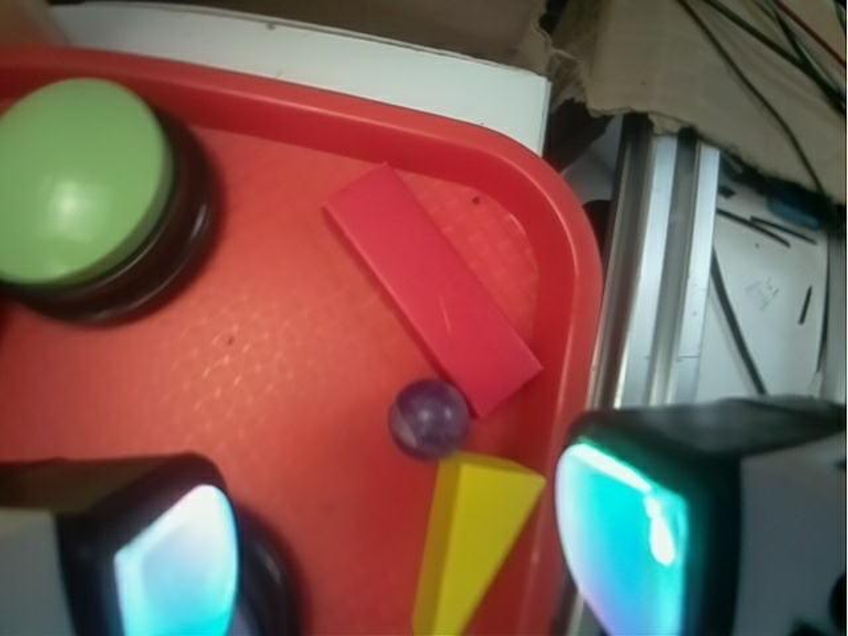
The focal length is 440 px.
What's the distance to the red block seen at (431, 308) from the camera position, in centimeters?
Depth: 15.0 centimeters.
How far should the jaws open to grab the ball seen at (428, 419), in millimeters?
About 26 millimeters.
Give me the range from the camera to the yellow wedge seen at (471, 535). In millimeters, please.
Somewhere near 125 millimeters.
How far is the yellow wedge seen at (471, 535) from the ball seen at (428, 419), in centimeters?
It's about 3.6 centimeters.
